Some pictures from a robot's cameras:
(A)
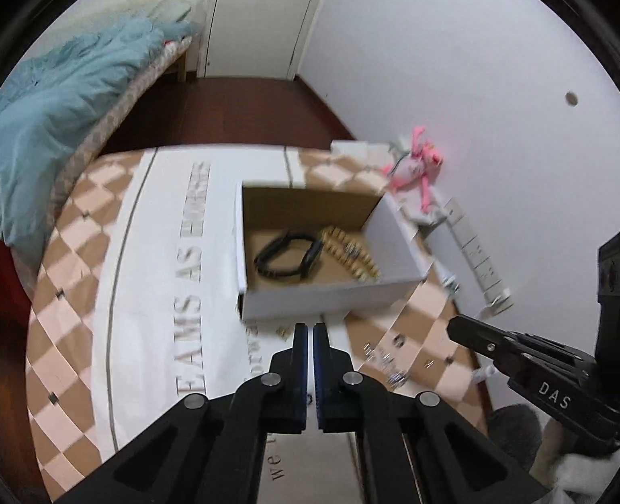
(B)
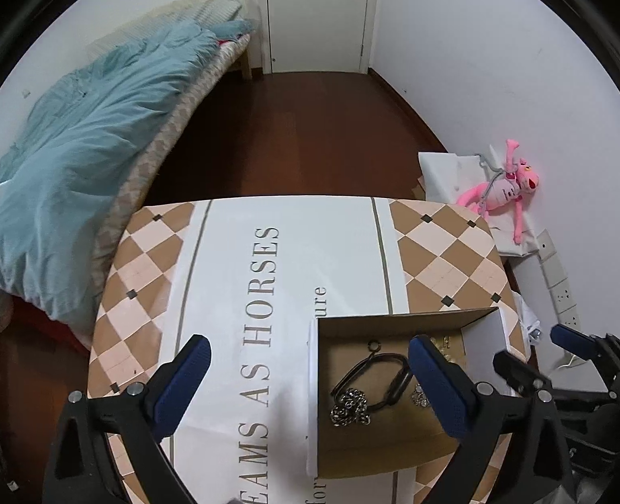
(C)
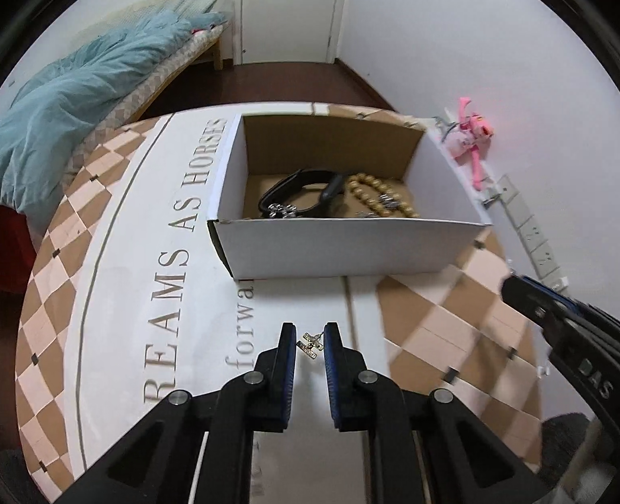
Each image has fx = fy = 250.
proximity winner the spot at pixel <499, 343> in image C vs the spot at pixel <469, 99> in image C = spot at pixel <499, 343> in image C
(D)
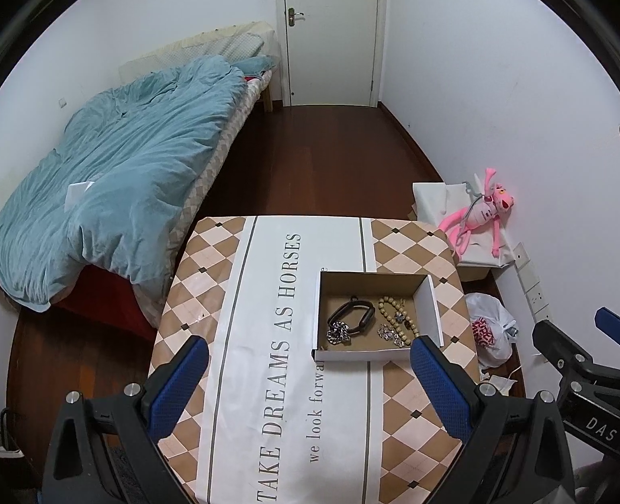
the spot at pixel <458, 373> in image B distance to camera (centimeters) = 7.2
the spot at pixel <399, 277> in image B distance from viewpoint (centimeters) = 26.9
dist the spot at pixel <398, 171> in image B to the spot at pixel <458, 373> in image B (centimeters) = 112.4
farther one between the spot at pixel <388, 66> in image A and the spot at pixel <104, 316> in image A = spot at pixel <388, 66> in image A
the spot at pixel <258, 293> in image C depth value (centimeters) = 17.4
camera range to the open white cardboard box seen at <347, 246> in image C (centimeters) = 14.9
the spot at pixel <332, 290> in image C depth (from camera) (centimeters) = 18.1
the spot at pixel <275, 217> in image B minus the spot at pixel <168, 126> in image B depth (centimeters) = -18.5
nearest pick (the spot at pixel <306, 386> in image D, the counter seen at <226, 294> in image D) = spot at pixel <306, 386> in image D
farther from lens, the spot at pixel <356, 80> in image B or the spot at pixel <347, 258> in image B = spot at pixel <356, 80> in image B
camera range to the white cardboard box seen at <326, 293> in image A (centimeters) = 20.5
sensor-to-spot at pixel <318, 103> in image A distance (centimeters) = 166.8
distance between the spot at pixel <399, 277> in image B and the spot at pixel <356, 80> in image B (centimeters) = 209.5
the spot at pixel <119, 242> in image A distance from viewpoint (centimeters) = 23.1
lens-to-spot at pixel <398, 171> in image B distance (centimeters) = 105.3
